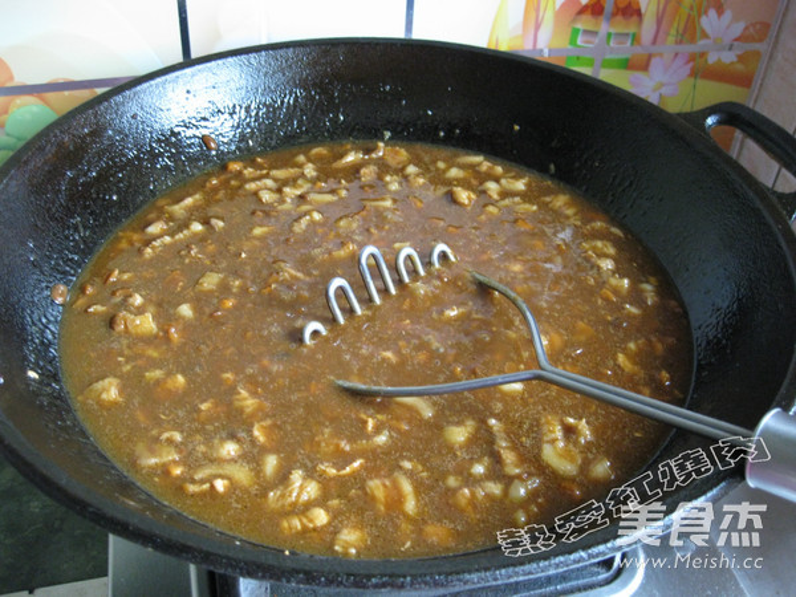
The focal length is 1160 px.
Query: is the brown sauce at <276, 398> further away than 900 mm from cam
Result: no
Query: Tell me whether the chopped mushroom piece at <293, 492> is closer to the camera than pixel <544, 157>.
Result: yes
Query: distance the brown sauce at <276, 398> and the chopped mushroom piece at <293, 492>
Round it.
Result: 5 cm
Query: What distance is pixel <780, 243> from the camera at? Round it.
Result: 49 cm
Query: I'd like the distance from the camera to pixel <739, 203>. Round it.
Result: 52 cm
